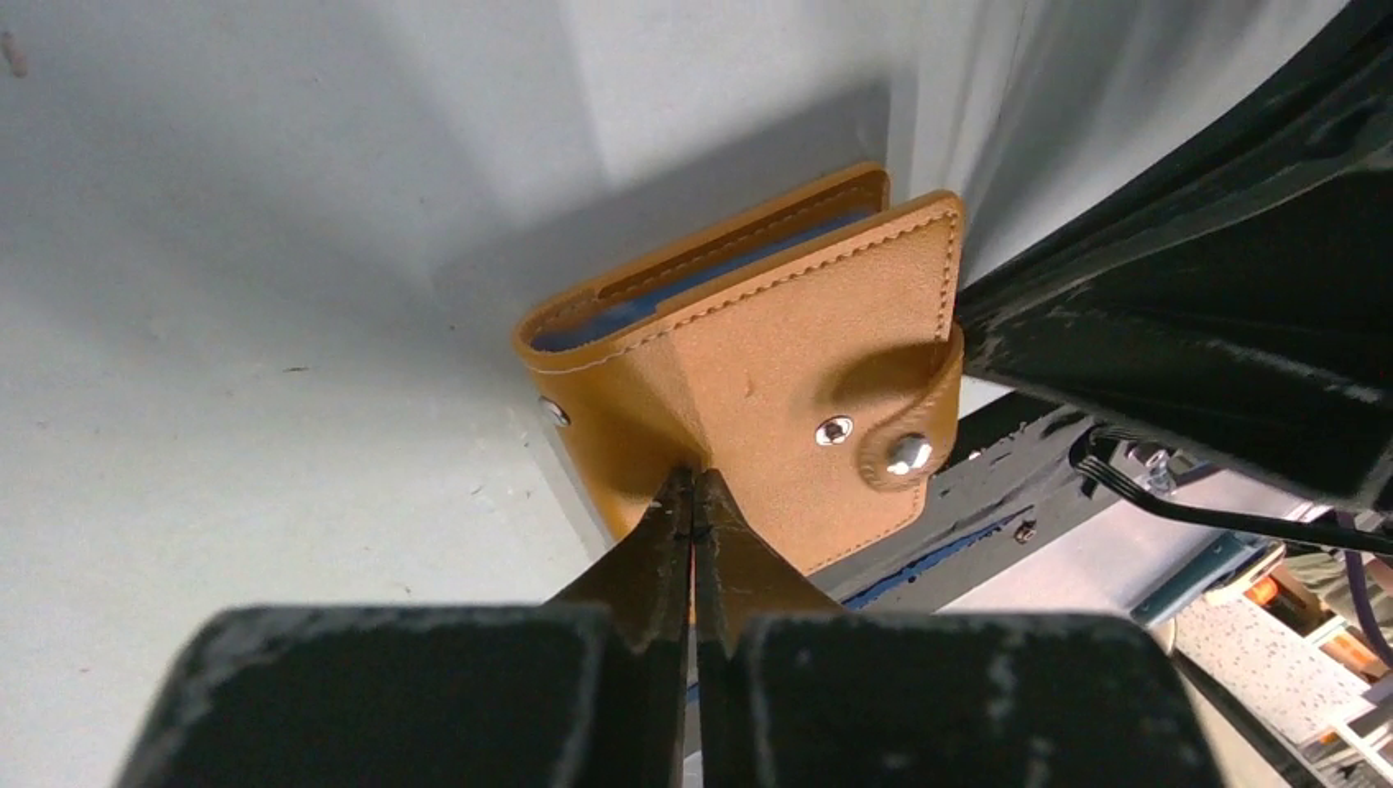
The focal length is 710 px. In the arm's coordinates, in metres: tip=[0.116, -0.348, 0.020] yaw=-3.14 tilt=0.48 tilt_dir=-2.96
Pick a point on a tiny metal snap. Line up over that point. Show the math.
Tiny metal snap: at (833, 427)
Spot straight below the gripper: (669, 446)
Error right in the picture ≈ 0.030 m
Error up in the picture ≈ 0.009 m
Picture right, in the arm's axes = (cos(yaw), sin(yaw)) = (cos(-3.14), sin(-3.14)) = (-1.000, -0.002)
Picture up, in the arm's axes = (-sin(yaw), cos(yaw)) = (0.002, -1.000)
Move = error right × picture right + error up × picture up = 0.030 × (-1.000, -0.002) + 0.009 × (0.002, -1.000) = (-0.030, -0.009) m
New position = tip + move = (0.116, -0.348) + (-0.030, -0.009) = (0.086, -0.357) m
Distance to move = √((-0.030)² + (-0.009)²) = 0.031 m
Already lined up (within 0.02 m)? 0.031 ≥ 0.02, so no
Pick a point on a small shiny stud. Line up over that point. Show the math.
Small shiny stud: at (912, 450)
Spot straight below the gripper: (669, 446)
Error right in the picture ≈ 0.051 m
Error up in the picture ≈ -0.005 m
Picture right, in the arm's axes = (cos(yaw), sin(yaw)) = (cos(-3.14), sin(-3.14)) = (-1.000, -0.002)
Picture up, in the arm's axes = (-sin(yaw), cos(yaw)) = (0.002, -1.000)
Move = error right × picture right + error up × picture up = 0.051 × (-1.000, -0.002) + (-0.005) × (0.002, -1.000) = (-0.051, 0.005) m
New position = tip + move = (0.116, -0.348) + (-0.051, 0.005) = (0.065, -0.343) m
Distance to move = √((-0.051)² + 0.005²) = 0.051 m
Already lined up (within 0.02 m)? 0.051 ≥ 0.02, so no
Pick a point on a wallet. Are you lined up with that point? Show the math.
Wallet: at (751, 357)
Spot straight below the gripper: (669, 446)
Error right in the picture ≈ 0.011 m
Error up in the picture ≈ 0.035 m
Picture right, in the arm's axes = (cos(yaw), sin(yaw)) = (cos(-3.14), sin(-3.14)) = (-1.000, -0.002)
Picture up, in the arm's axes = (-sin(yaw), cos(yaw)) = (0.002, -1.000)
Move = error right × picture right + error up × picture up = 0.011 × (-1.000, -0.002) + 0.035 × (0.002, -1.000) = (-0.011, -0.035) m
New position = tip + move = (0.116, -0.348) + (-0.011, -0.035) = (0.105, -0.383) m
Distance to move = √((-0.011)² + (-0.035)²) = 0.037 m
Lined up (within 0.02 m)? 0.037 ≥ 0.02, so no
